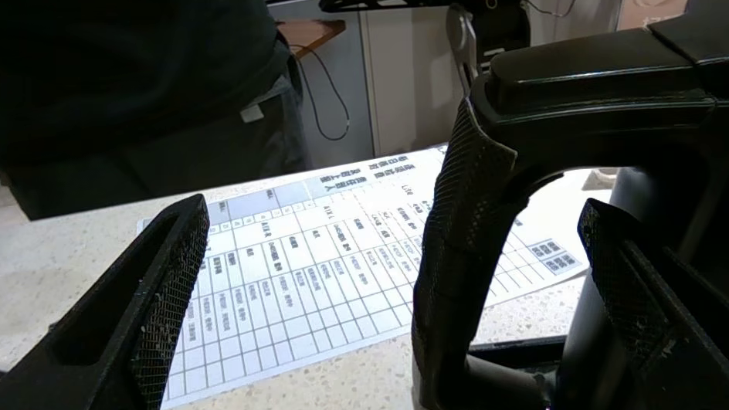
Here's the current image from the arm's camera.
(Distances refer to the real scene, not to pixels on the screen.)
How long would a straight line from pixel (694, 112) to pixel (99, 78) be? 18.7 inches
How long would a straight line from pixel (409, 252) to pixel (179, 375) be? 6.7 inches
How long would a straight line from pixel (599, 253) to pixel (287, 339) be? 8.8 inches
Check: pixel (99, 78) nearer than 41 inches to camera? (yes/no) Yes
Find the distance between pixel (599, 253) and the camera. 4.4 inches
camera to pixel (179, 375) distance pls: 11.1 inches
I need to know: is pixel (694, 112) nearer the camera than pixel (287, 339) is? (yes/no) Yes
